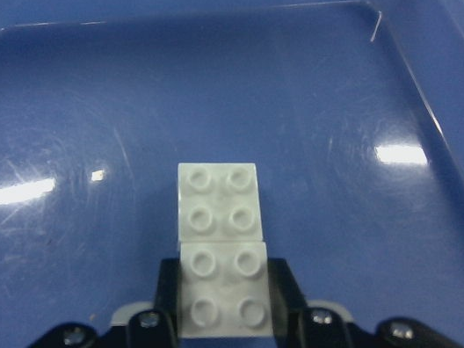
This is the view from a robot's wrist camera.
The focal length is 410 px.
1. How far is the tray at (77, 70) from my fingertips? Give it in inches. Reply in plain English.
Measured from the fingertips, the tray at (77, 70) is 4.9 in away.
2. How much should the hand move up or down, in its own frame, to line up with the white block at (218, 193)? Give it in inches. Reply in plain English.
In the gripper frame, the vertical correction needed to align with the white block at (218, 193) is 1.4 in up.
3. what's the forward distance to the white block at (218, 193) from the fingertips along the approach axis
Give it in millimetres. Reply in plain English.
Moving straight along its axis, the tool tip reaches the level of the white block at (218, 193) after 5 mm.
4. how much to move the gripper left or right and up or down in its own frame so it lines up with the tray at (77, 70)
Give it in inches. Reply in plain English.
In the gripper's frame, pointing the fingers straight at the tray at (77, 70) calls for a shift of 2.8 in left and 3.4 in up.
